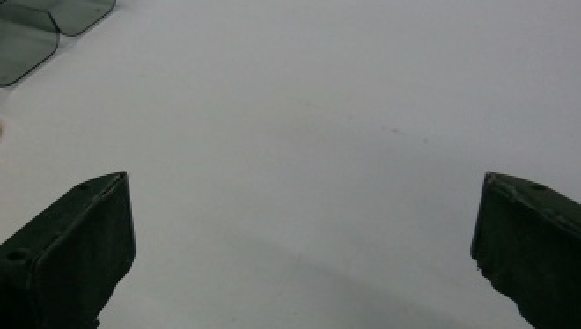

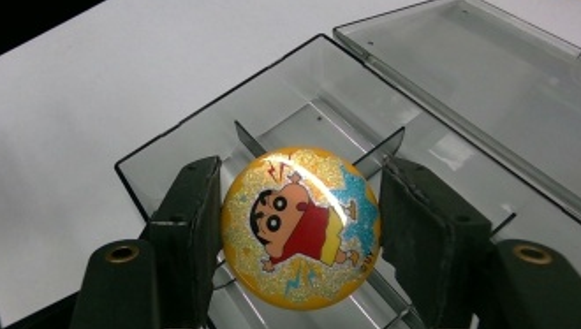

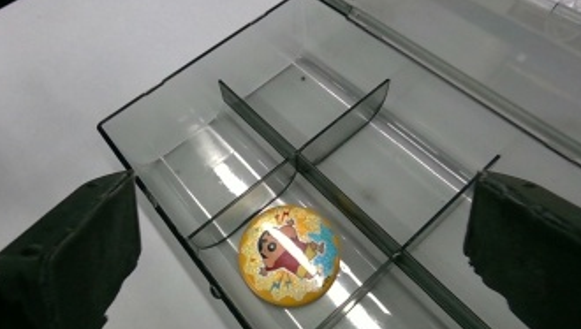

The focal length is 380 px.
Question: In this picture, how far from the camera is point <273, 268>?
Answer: Approx. 16.2 centimeters.

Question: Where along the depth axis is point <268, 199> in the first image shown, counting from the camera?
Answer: Approx. 16.7 centimeters.

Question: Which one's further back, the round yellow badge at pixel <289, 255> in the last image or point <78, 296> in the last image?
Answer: The round yellow badge at pixel <289, 255> in the last image.

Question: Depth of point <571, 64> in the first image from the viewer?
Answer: Approx. 21.1 centimeters.

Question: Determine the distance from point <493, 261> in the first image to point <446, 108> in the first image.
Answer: Approx. 12.3 centimeters.

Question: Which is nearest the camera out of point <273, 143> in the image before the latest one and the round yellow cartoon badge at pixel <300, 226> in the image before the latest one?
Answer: The round yellow cartoon badge at pixel <300, 226> in the image before the latest one.

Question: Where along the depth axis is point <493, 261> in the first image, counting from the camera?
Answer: Approx. 8.8 centimeters.

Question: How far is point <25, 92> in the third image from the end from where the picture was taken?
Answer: Approx. 23.1 centimeters.

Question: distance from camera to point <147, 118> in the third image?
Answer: Approx. 17.5 centimeters.

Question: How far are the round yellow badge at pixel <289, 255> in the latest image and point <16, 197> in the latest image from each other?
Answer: Approx. 15.3 centimeters.

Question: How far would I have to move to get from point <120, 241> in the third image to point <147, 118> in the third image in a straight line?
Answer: Approx. 10.8 centimeters.

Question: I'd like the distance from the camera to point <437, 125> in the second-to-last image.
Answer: Approx. 16.7 centimeters.

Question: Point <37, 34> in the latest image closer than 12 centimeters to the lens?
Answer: No.

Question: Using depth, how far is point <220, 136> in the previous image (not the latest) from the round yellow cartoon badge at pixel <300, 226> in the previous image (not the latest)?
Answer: Approx. 12.2 centimeters.

